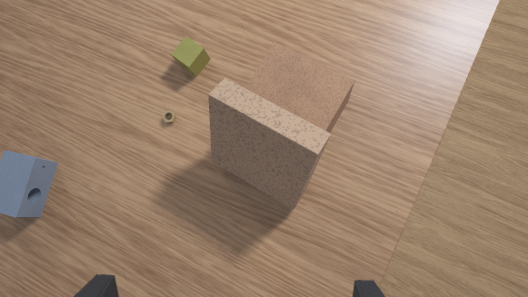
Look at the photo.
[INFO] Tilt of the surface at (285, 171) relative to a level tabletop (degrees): 64 degrees
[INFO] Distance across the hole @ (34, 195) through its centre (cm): 2.1 centimetres
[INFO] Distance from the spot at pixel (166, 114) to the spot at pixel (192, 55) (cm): 8.8 centimetres
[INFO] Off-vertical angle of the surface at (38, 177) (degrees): 0 degrees
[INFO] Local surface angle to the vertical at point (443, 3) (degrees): 90 degrees
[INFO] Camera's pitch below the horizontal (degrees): 76 degrees
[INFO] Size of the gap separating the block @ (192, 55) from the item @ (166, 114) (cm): 5.9 centimetres
